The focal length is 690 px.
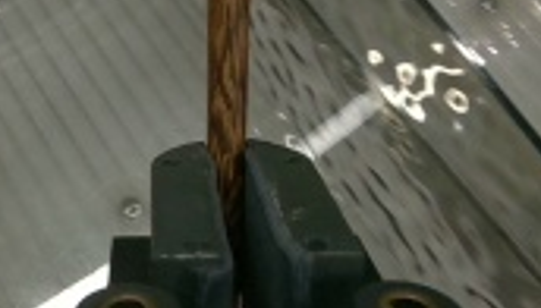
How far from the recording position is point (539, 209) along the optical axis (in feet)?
0.736

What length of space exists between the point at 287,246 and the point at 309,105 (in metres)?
0.183

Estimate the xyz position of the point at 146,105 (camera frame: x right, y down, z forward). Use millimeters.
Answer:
(-52, -20, 282)

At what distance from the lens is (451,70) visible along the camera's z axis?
9.02 inches

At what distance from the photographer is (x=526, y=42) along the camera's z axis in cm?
31.6

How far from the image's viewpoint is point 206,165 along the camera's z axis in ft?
0.313

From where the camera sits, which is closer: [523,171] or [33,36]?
[523,171]

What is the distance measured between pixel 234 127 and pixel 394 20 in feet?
0.527

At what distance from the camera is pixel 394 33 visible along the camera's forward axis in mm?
244

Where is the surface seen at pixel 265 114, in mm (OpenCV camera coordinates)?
(-3, -16, 286)

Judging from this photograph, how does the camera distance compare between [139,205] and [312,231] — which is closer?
[312,231]

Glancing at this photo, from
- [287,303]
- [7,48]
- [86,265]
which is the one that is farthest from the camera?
[7,48]

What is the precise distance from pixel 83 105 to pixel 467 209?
15.7 centimetres

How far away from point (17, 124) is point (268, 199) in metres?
0.214

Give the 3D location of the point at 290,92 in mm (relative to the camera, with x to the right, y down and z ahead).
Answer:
(7, -24, 268)

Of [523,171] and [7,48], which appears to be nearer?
[523,171]

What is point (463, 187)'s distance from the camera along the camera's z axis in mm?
202

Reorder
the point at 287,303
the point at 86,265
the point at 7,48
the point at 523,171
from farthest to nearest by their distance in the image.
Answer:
the point at 7,48
the point at 86,265
the point at 523,171
the point at 287,303

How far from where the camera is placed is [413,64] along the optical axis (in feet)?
0.794

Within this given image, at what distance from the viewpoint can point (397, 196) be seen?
0.238m

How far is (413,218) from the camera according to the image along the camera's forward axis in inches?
9.29

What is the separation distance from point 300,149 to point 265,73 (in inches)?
1.33
